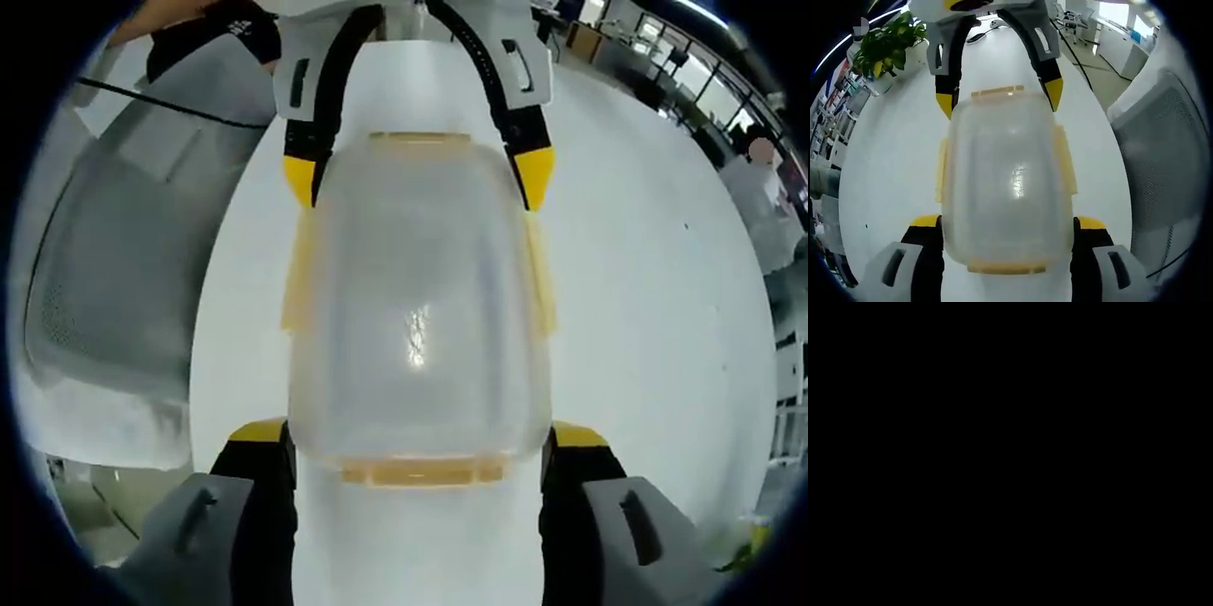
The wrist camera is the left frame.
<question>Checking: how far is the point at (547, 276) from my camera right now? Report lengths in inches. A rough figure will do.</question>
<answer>approx. 7 in</answer>
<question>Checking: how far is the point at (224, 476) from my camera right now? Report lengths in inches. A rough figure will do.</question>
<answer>approx. 2 in</answer>
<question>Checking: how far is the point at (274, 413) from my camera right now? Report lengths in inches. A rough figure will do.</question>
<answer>approx. 6 in</answer>
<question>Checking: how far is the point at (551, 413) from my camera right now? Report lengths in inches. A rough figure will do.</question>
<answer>approx. 6 in</answer>
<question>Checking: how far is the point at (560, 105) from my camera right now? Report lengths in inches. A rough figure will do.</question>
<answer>approx. 11 in</answer>
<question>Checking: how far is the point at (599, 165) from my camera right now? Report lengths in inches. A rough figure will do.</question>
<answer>approx. 9 in</answer>
